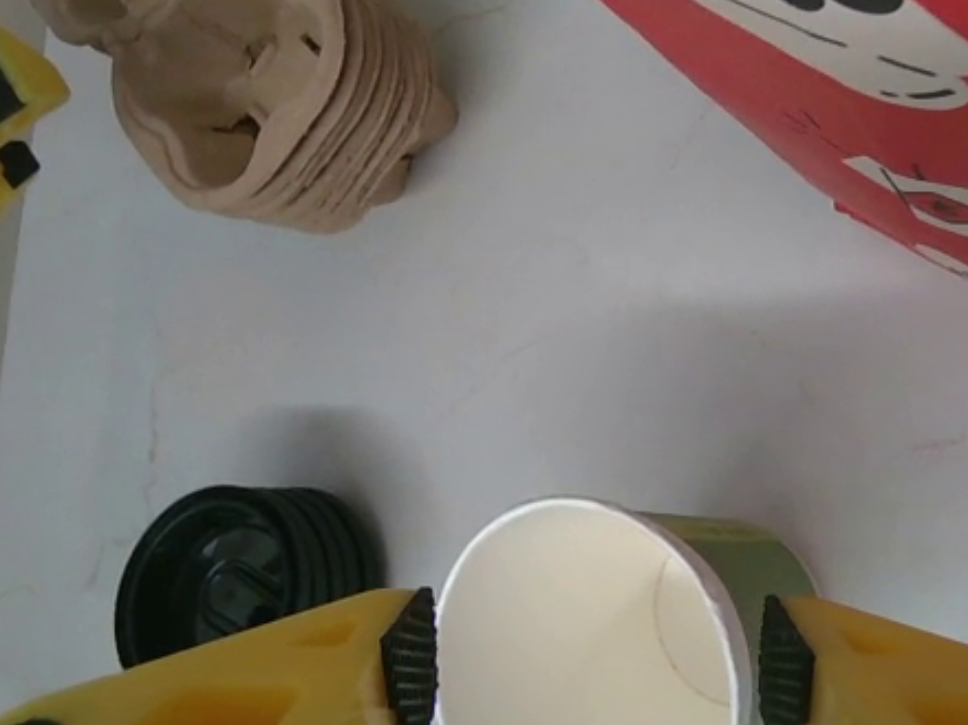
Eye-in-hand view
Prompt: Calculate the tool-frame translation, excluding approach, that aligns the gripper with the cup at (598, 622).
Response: It's 0.001 metres right and 0.140 metres down in the gripper's frame.

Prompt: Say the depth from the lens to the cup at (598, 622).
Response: That's 0.281 metres.

